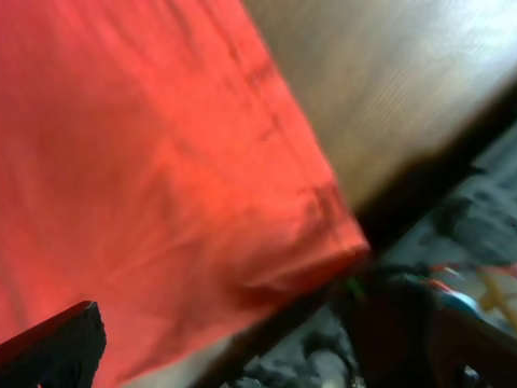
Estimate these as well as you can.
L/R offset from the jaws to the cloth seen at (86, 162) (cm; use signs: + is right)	-9.5
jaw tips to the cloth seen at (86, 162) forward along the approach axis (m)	0.101
